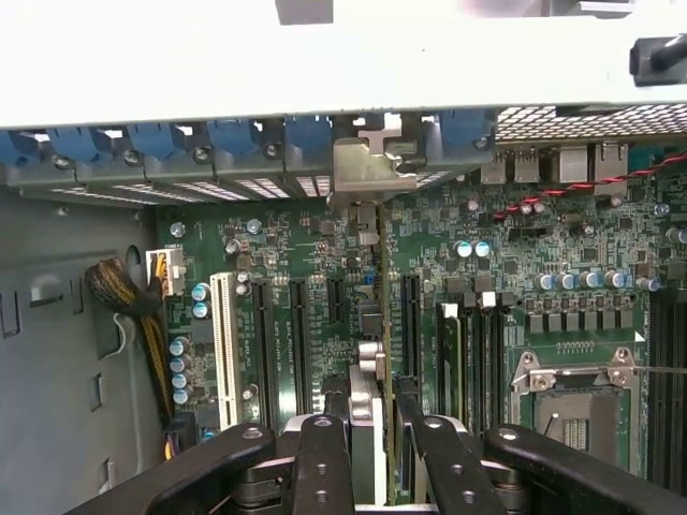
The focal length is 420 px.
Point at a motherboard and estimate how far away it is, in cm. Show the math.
Pixel: (523, 287)
Edge pixels: (168, 328), (653, 320)
Span in pixels = √((653 - 168)² + (328 - 320)²) = 485 px
Actual span ≈ 27.6 cm
Depth = focal length · actual span / span in pixels = 420 · 27.6 / 485 = 23.9 cm
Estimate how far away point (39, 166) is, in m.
0.120
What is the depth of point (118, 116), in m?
0.081
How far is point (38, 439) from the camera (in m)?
0.141
